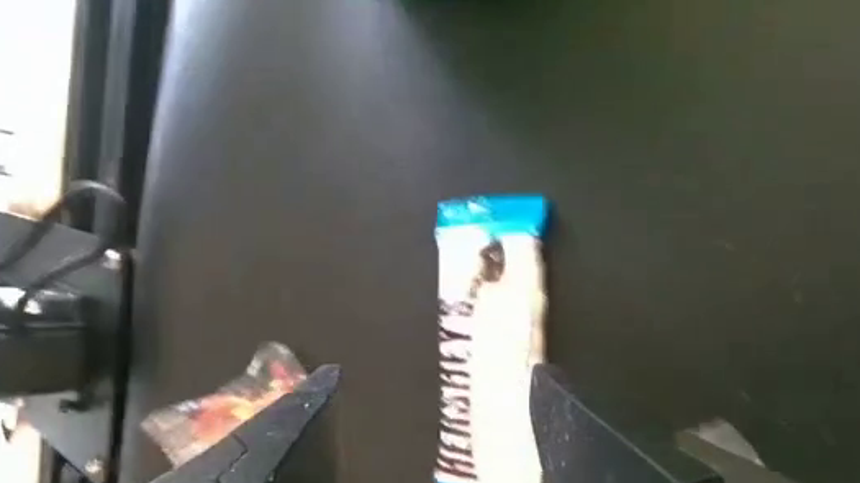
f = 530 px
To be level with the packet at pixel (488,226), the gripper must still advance 55 mm.
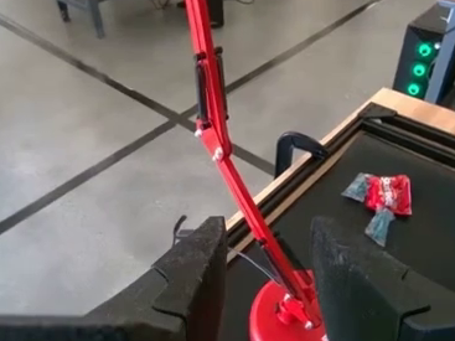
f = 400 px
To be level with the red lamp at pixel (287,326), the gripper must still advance 294 mm.
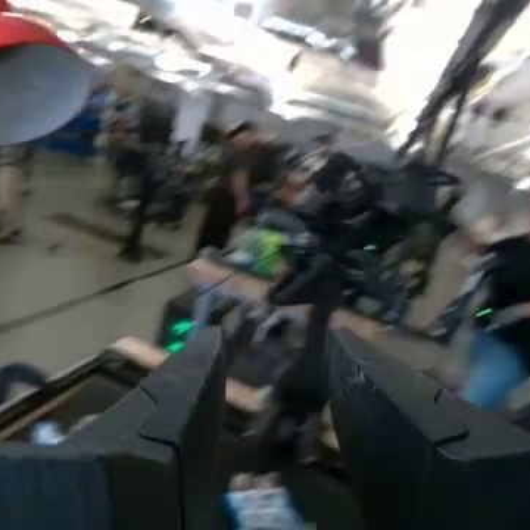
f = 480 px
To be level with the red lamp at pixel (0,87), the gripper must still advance 306 mm.
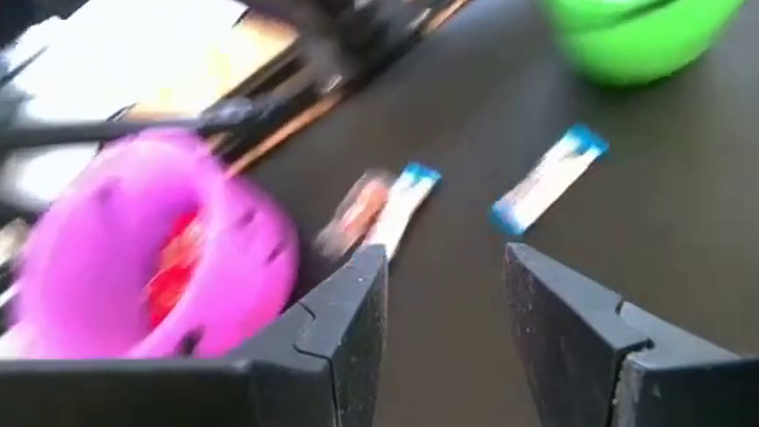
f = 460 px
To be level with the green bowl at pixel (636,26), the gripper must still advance 197 mm.
